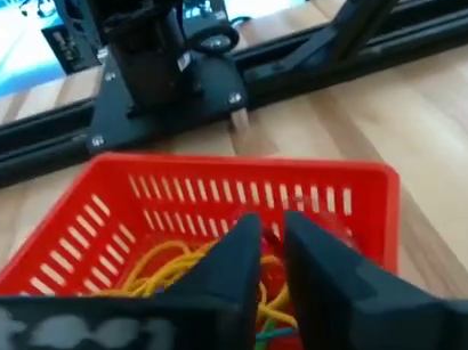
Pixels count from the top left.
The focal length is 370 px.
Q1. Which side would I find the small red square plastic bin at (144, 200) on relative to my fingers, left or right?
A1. left

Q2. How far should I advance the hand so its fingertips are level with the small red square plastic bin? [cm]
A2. 8.7

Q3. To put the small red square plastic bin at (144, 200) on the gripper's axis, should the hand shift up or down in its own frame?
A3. down

